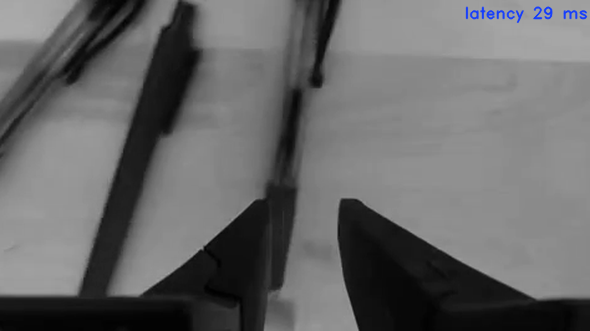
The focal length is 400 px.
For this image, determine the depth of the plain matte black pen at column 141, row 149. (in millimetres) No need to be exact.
118 millimeters
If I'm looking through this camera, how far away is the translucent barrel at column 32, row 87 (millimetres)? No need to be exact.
109 millimeters
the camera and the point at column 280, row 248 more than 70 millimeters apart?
Yep
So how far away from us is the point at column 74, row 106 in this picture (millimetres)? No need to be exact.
117 millimeters
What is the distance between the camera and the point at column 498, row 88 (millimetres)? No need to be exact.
128 millimeters
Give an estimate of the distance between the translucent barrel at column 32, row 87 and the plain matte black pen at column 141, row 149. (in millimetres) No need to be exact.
36 millimeters
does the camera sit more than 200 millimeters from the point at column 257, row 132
Nope
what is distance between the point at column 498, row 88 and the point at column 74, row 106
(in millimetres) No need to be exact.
131 millimeters
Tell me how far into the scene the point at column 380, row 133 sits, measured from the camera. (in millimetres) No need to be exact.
130 millimeters
